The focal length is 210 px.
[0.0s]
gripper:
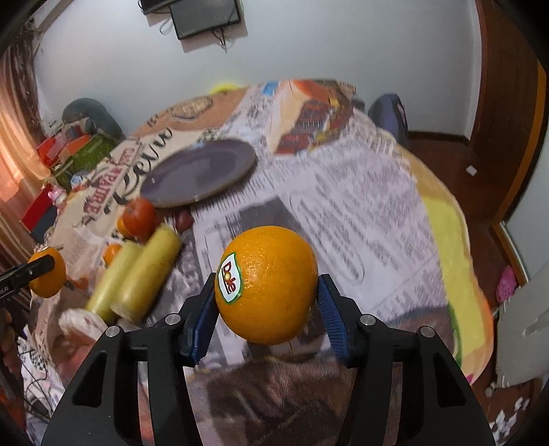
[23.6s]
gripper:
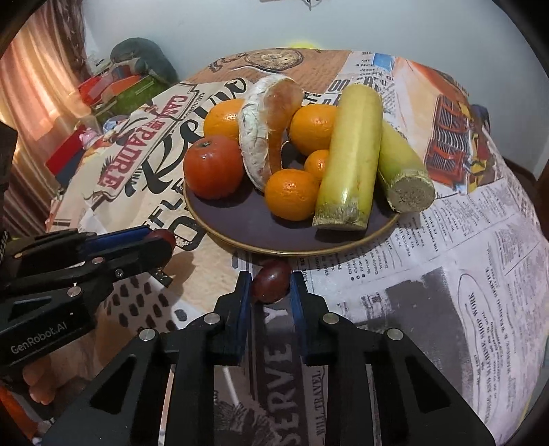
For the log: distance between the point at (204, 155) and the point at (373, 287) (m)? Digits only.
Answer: 0.141
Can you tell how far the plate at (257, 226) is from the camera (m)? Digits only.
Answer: 0.148
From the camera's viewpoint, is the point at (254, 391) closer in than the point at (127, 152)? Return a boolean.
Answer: True
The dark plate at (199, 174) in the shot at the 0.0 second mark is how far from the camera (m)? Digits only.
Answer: 0.323
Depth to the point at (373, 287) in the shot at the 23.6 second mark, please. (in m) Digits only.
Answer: 0.117
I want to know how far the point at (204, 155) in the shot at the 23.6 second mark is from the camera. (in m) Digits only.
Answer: 0.137
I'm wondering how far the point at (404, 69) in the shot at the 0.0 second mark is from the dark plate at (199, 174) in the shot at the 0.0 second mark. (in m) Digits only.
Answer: 1.584
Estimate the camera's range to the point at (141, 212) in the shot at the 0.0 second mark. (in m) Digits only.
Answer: 0.223
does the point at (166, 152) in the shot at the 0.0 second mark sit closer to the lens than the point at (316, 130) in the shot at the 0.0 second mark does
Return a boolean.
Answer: False
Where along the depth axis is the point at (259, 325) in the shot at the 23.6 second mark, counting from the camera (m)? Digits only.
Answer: 0.114
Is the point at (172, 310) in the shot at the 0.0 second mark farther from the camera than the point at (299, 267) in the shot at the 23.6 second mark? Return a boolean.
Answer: True
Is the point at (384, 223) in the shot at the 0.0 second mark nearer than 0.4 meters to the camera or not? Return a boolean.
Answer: True
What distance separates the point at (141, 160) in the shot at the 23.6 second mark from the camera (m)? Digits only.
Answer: 0.253
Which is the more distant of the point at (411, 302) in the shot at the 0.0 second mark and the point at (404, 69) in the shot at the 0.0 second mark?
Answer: point at (404, 69) in the shot at the 0.0 second mark
